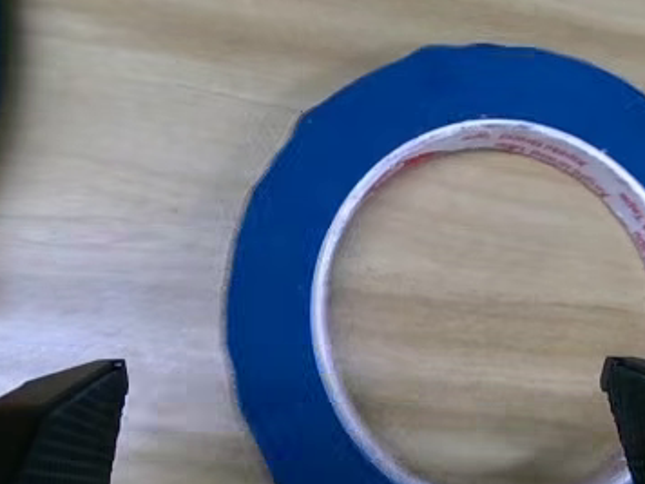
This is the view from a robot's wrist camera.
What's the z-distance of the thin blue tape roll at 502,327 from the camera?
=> 16.1cm
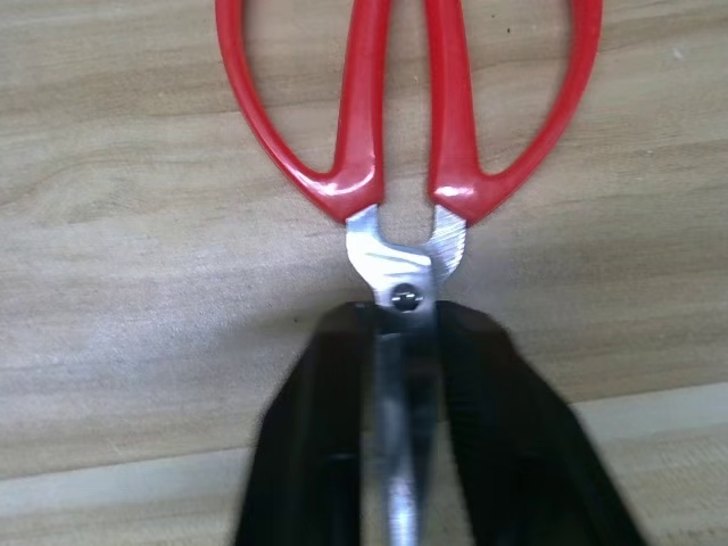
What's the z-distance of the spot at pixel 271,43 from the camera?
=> 10.8cm
